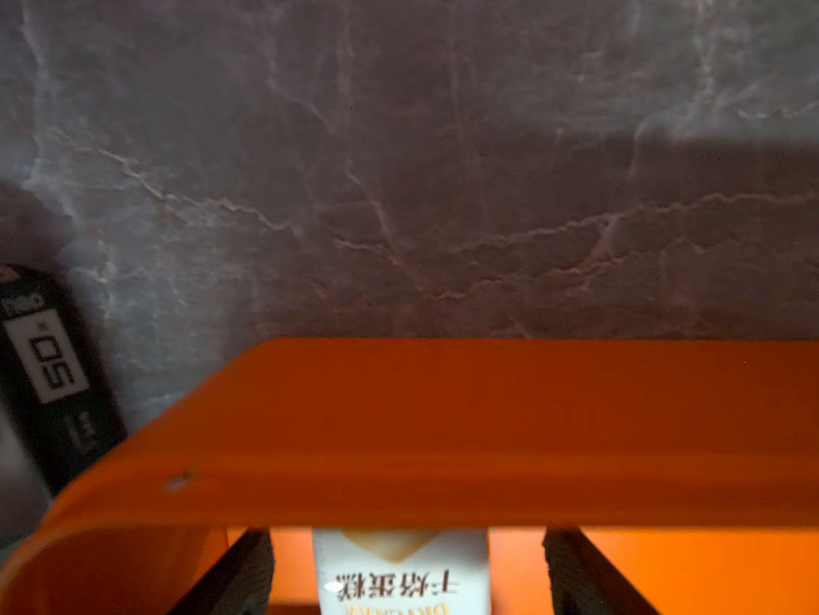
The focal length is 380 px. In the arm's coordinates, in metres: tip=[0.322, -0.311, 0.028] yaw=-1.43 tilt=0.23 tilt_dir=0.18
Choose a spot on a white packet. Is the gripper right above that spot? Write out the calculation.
White packet: at (404, 583)
Going straight down, the gripper lands at: (410, 545)
Offset right in the image ~ -0.001 m
Offset up in the image ~ -0.007 m
Image right, in the arm's axes = (cos(yaw), sin(yaw)) = (cos(-1.43), sin(-1.43)) = (0.140, -0.990)
Image up, in the arm's axes = (-sin(yaw), cos(yaw)) = (0.990, 0.140)
Move = offset right * image right + offset up * image up = -0.001 * (0.140, -0.990) + (-0.007) * (0.990, 0.140) = (-0.007, 0.000) m
Target = tip + move = (0.322, -0.311) + (-0.007, 0.000) = (0.315, -0.311) m
Distance to move = sqrt((-0.007)**2 + 0.000**2) = 0.007 m
Lined up (within 0.02 m)? 0.007 < 0.02, so yes
